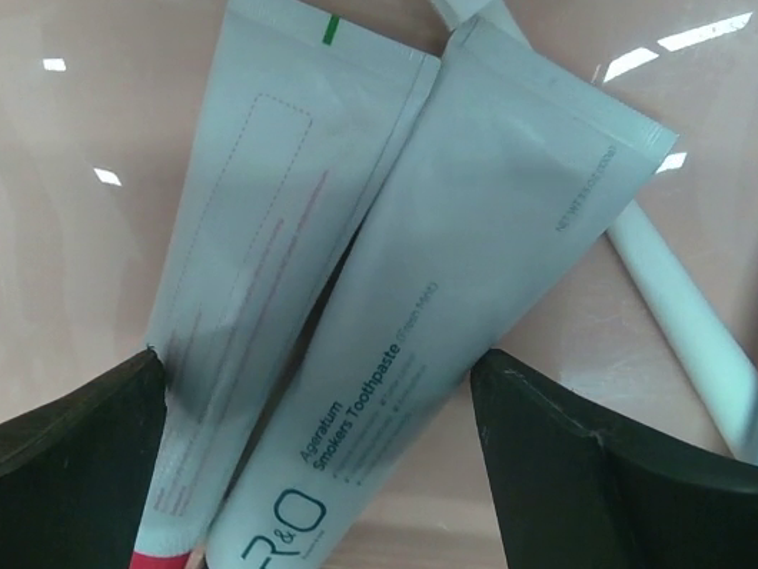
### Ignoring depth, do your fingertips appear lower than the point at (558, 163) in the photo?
yes

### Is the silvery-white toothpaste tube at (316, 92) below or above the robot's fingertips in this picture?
above

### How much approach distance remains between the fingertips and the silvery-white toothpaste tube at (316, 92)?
2.7 cm

